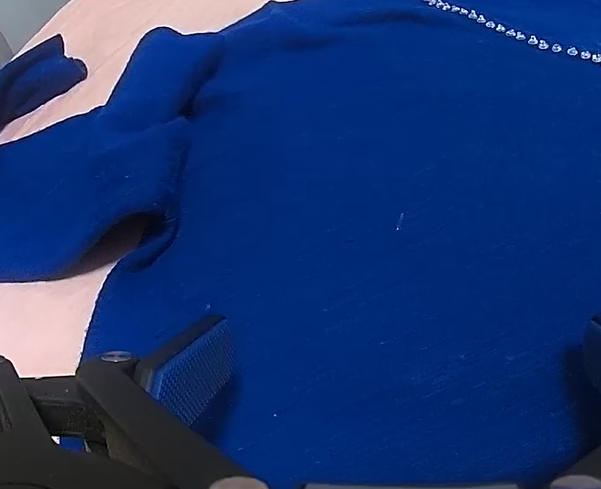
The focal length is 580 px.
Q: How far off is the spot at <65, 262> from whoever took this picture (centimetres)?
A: Around 24.3cm.
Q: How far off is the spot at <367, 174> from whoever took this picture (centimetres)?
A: Around 22.4cm.
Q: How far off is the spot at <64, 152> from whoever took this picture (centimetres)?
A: Around 31.2cm.
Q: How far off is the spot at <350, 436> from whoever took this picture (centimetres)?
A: Around 16.3cm.
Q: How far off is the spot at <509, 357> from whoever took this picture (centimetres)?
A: Around 16.1cm.
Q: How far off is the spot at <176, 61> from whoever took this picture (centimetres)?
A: Around 28.8cm.
